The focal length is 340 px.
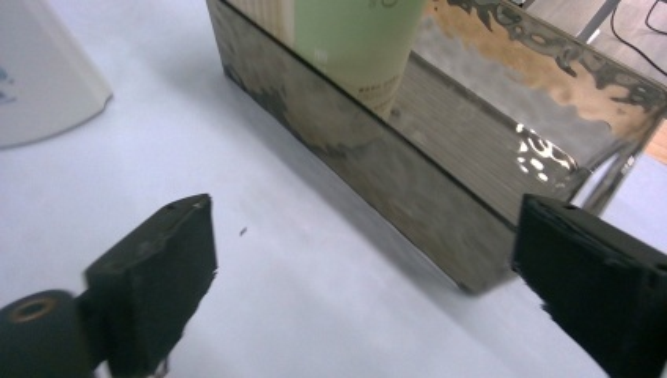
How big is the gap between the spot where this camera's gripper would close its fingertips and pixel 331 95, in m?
0.093

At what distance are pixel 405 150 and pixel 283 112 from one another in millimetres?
109

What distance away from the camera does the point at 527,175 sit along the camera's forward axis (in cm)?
25.4

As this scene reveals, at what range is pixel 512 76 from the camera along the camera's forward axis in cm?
26.1

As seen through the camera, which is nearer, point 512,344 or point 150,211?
point 512,344

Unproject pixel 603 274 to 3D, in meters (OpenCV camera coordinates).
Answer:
(0.051, 0.016, 0.064)

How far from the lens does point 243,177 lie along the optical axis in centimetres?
23.5

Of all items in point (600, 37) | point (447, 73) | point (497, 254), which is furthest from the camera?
point (600, 37)

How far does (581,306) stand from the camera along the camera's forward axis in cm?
6.9

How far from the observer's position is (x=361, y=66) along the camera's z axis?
18.1 centimetres

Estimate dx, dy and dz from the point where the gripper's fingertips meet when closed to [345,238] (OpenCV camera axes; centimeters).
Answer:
(-0.1, 2.5, 10.6)

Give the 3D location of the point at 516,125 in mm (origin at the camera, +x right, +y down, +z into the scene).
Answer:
(150, -52, 278)

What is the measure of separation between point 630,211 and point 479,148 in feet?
0.378

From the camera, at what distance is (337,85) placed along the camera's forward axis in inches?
7.03

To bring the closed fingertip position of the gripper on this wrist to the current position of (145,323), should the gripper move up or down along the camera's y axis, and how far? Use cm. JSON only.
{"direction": "down", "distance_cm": 1.8}

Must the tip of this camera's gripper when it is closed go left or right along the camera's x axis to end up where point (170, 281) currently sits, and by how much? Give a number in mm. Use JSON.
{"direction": "left", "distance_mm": 42}

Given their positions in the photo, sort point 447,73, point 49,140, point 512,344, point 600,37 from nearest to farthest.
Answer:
point 512,344
point 49,140
point 447,73
point 600,37

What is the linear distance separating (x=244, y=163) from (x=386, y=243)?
0.112 meters

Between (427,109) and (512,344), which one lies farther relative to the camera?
(427,109)

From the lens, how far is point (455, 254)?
188mm

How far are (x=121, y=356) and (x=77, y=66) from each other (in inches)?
10.24

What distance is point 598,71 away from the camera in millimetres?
221

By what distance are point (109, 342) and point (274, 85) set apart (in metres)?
0.192

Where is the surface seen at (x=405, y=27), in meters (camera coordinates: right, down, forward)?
(0.036, -0.080, 0.169)

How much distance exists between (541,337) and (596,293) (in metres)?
0.163

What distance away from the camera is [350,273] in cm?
20.7
